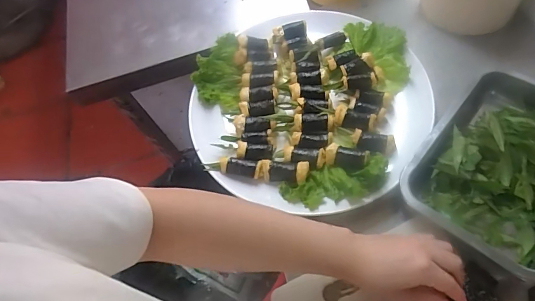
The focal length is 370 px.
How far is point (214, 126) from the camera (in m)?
0.532
